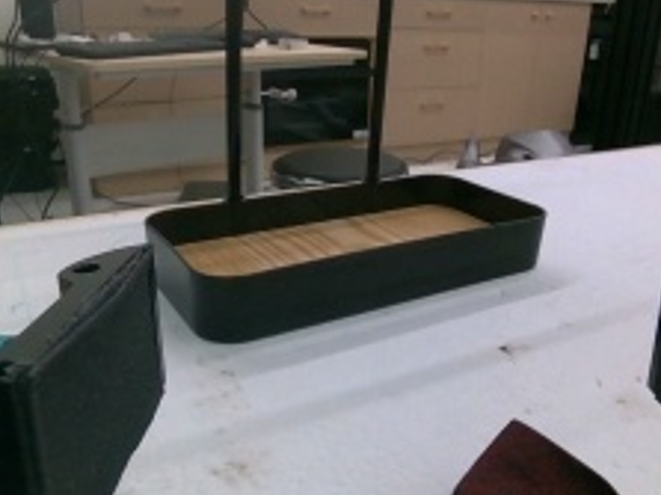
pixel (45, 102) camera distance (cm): 253
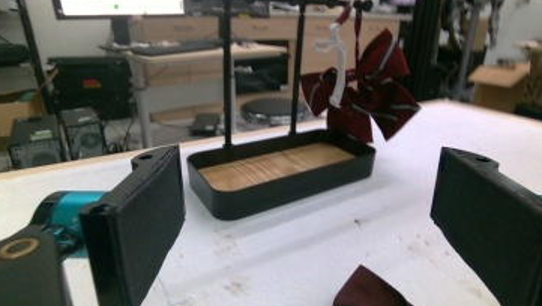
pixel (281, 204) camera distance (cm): 32
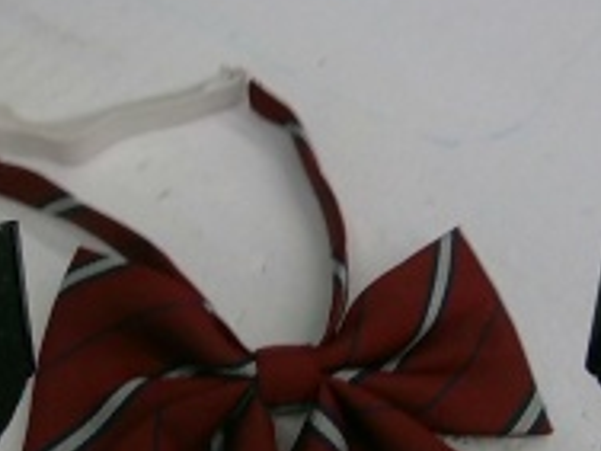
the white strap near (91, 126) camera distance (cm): 23
